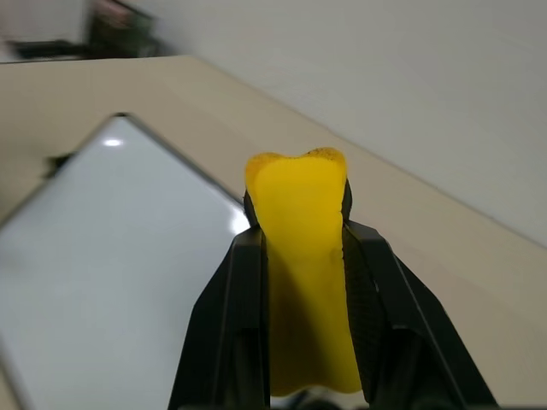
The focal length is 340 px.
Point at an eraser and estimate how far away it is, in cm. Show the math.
Position in the image: (303, 257)
Edges: (295, 156), (310, 385)
Apparent span = sqrt((310 - 295)**2 + (385 - 156)**2) = 229 px
Real span ~ 6.1 cm
Depth = focal length * real span / apparent span = 340 * 6.1 / 229 = 9.1 cm
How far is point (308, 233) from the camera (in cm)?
9.0
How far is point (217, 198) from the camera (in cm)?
25.5
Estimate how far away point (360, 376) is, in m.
0.079
